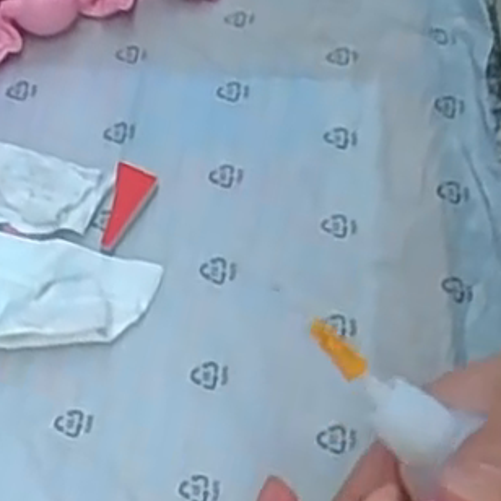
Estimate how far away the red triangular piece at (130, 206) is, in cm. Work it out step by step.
Opposite edges: (129, 163), (110, 252)
Real size: about 3.2 cm
Size in pixels = sqrt((129 - 110)^2 + (252 - 163)^2) = 91 px
Focal length: about 1030 px
Depth = focal length * real size / size in pixels = 1030 * 3.2 / 91 = 36.2 cm
